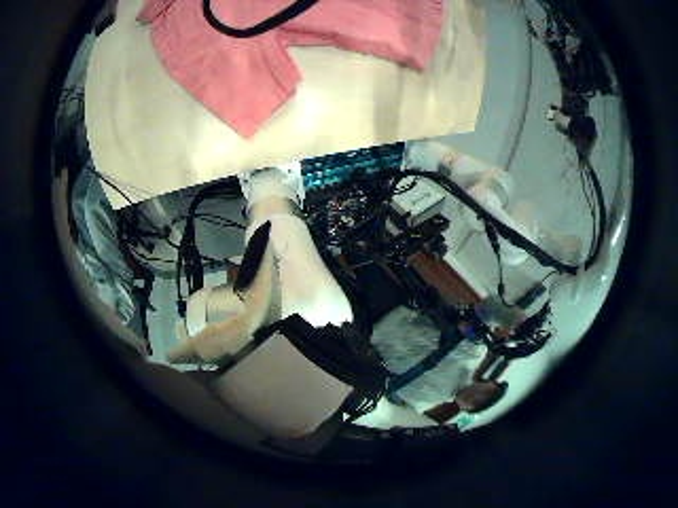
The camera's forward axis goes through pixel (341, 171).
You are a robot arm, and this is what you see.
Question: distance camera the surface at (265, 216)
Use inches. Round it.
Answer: Estimated at 8 inches.

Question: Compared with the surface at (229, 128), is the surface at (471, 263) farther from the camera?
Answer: yes

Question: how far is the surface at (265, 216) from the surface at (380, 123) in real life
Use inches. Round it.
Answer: Around 11 inches, point to point.

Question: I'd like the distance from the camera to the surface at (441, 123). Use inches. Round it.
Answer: Roughly 17 inches from the viewpoint.

